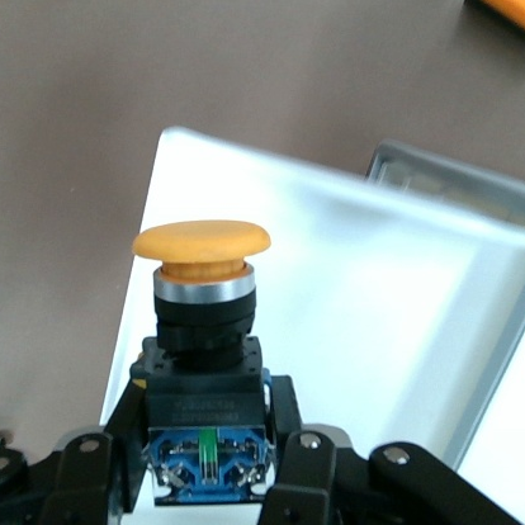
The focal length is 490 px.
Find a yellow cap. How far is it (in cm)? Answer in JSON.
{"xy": [198, 251], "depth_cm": 13.7}
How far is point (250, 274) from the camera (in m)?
0.14
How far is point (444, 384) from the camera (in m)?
0.26
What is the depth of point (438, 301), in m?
0.26
